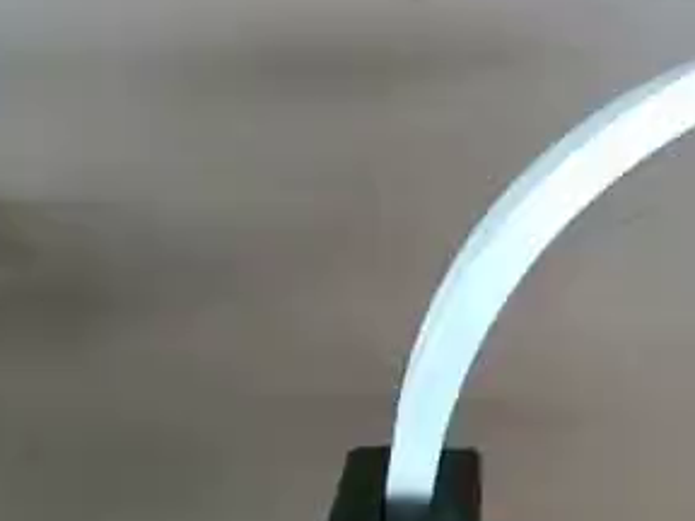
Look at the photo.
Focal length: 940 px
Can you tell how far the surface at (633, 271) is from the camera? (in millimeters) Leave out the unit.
449
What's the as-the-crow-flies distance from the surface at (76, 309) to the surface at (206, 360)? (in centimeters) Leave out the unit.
7.2
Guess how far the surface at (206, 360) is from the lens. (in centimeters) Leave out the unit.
50.5
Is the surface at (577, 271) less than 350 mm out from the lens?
no
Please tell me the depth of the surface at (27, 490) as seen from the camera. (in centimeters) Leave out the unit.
54.5
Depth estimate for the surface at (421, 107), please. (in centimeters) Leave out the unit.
44.6
